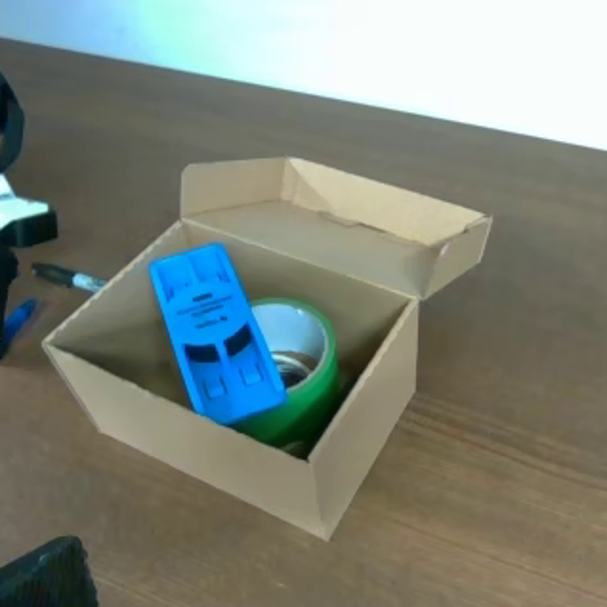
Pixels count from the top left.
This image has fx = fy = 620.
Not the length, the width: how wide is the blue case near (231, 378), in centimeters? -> approx. 5.1 cm
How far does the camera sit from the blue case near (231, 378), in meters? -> approx. 0.372 m
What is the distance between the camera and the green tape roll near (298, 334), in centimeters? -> approx. 43.1 cm
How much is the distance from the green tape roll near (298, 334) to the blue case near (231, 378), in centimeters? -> approx. 7.2 cm
